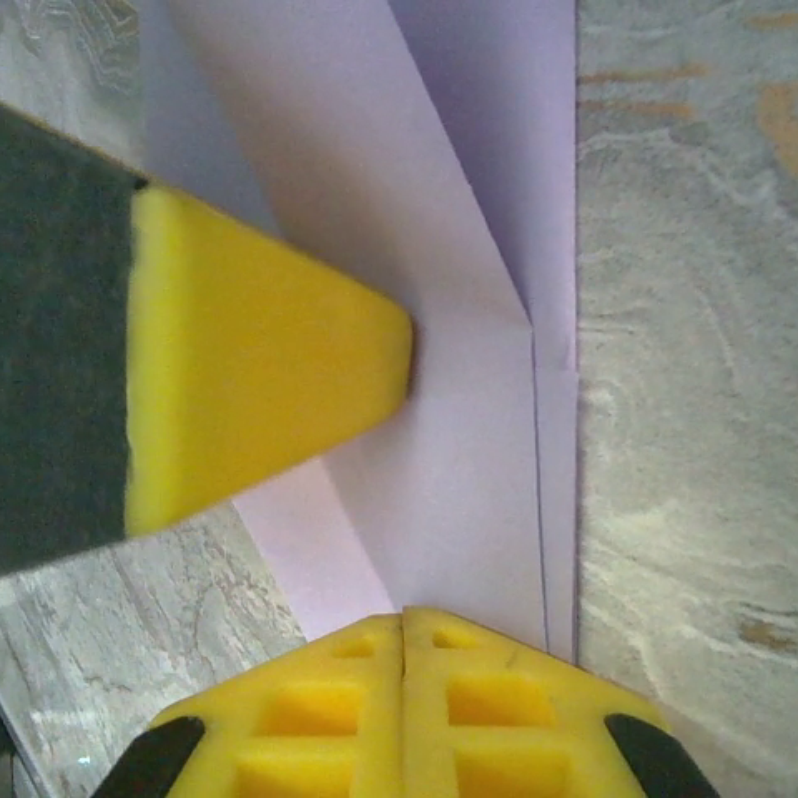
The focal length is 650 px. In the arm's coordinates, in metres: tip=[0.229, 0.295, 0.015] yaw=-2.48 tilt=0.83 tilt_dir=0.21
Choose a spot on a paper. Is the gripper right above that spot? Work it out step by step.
Paper: at (423, 511)
Spot straight below the gripper: (422, 636)
Offset right in the picture ≈ 0.002 m
Offset up in the picture ≈ 0.020 m
Picture right, in the arm's axes = (cos(yaw), sin(yaw)) = (cos(-2.48), sin(-2.48)) = (-0.789, -0.614)
Picture up, in the arm's axes = (-sin(yaw), cos(yaw)) = (0.614, -0.789)
Move = offset right × picture right + offset up × picture up = 0.002 × (-0.789, -0.614) + 0.020 × (0.614, -0.789) = (0.011, -0.017) m
New position = tip + move = (0.229, 0.295) + (0.011, -0.017) = (0.240, 0.278) m
Length of the move = √(0.011² + (-0.017)²) = 0.02025 m
Lined up (within 0.02 m)? 0.02025 ≥ 0.02, so no
